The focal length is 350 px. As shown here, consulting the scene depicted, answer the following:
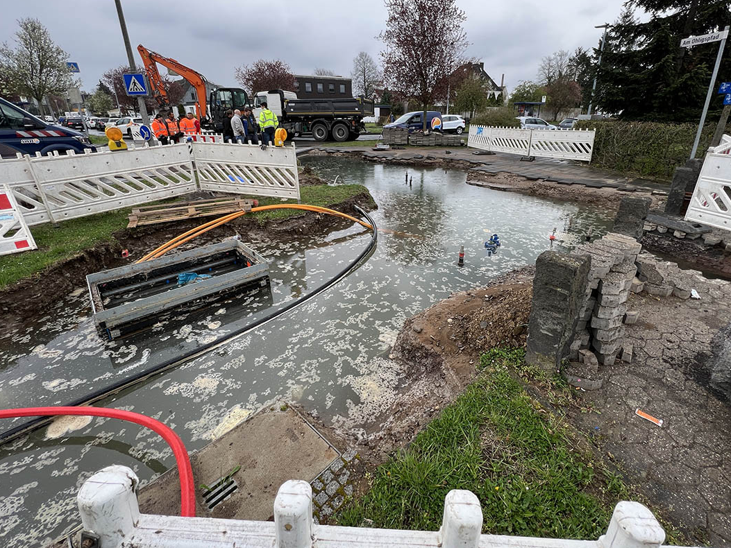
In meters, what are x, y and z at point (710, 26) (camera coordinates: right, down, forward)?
(11.23, -8.05, 10.97)

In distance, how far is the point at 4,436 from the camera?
2839 millimetres

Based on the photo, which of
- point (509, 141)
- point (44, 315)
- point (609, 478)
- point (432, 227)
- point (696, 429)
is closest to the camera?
point (609, 478)

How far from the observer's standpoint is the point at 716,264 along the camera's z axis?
221 inches

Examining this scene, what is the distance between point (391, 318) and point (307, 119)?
731 inches

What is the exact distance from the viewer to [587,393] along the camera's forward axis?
9.12 ft

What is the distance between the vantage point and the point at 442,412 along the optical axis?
8.44ft

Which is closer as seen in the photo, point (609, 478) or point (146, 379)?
point (609, 478)

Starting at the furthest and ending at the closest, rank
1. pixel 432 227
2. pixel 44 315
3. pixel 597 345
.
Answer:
pixel 432 227 > pixel 44 315 > pixel 597 345

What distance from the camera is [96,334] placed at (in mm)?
4146

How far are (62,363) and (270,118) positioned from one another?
9.06m

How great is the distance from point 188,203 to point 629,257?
7.70 m

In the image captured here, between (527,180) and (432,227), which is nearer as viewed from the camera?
(432,227)

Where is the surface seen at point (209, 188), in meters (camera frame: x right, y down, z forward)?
(-3.77, -2.09, 8.76)

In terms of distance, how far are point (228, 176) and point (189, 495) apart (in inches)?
309

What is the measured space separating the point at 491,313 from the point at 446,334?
529mm

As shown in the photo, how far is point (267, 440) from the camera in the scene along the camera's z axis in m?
2.55

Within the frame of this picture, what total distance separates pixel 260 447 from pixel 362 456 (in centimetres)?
71

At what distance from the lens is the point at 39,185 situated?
245 inches

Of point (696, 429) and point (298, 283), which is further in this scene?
point (298, 283)

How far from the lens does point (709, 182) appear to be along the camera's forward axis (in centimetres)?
565

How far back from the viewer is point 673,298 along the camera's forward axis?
13.5 feet

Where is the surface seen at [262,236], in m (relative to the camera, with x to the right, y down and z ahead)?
(-2.00, -0.74, 6.99)
